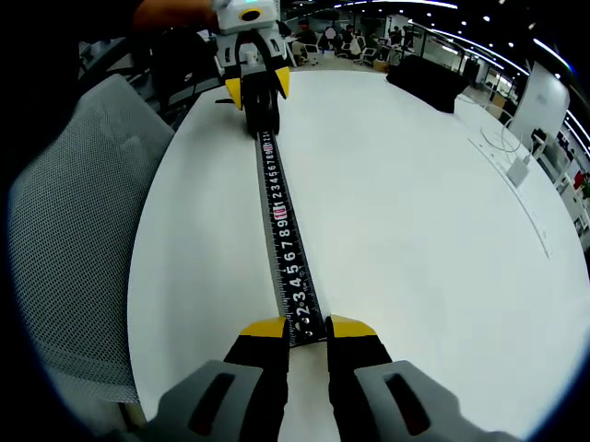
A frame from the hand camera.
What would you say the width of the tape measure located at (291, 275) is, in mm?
27
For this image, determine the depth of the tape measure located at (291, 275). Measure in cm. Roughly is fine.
13
